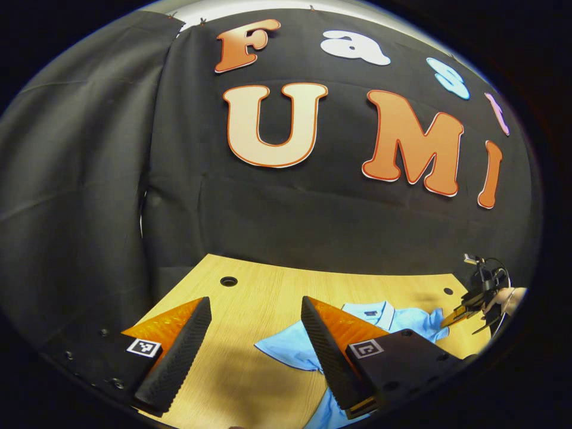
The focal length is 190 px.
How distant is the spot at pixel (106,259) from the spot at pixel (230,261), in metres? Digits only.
0.447
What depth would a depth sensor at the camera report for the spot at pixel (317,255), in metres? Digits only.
0.646
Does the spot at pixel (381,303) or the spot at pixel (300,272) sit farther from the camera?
spot at pixel (300,272)
